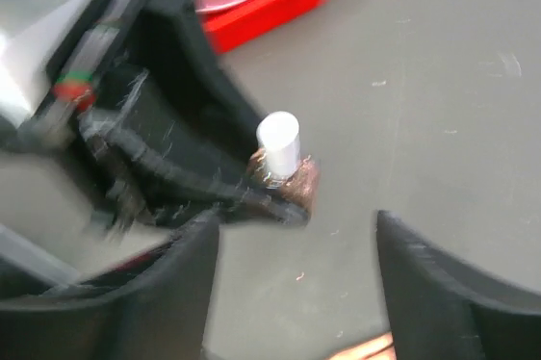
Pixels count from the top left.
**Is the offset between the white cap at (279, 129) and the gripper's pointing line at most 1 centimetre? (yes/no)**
No.

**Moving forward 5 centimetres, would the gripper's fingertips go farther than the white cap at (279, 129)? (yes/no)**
Yes.

